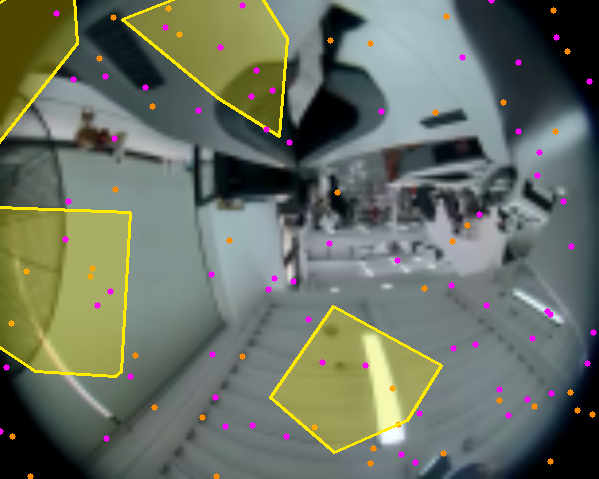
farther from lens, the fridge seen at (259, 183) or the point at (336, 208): point at (336, 208)
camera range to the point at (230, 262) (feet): 6.1
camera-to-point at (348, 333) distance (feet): 6.4
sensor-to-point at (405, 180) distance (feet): 5.9
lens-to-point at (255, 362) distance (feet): 5.2
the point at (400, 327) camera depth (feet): 5.9
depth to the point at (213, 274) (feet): 5.5
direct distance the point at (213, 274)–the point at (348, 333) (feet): 7.2
